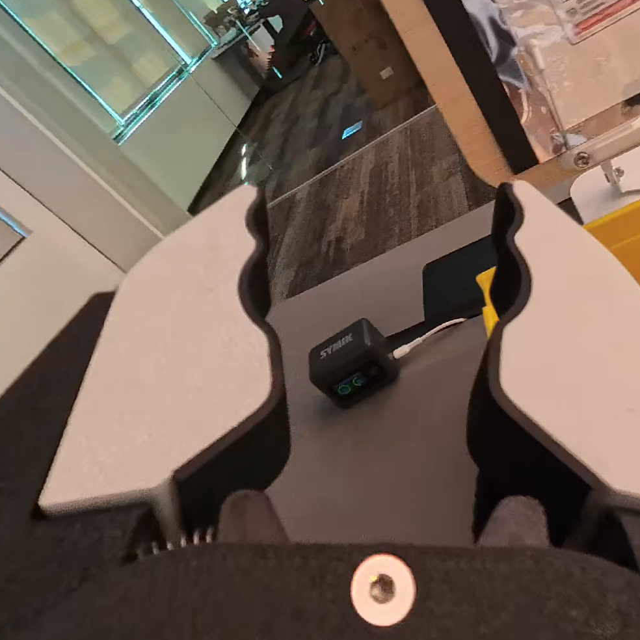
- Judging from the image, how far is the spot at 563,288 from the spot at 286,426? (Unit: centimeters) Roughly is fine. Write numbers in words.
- Five centimetres
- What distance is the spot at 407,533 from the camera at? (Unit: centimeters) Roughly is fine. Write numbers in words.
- Forty-four centimetres
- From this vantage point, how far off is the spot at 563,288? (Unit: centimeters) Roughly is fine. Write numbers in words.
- Nine centimetres
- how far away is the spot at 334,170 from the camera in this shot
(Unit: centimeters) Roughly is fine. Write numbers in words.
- Three hundred four centimetres
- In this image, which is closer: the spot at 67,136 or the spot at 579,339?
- The spot at 579,339
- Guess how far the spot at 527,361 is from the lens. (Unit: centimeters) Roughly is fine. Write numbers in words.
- Eight centimetres
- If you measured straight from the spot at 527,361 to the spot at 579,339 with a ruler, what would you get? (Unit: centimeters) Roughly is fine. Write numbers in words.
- One centimetre
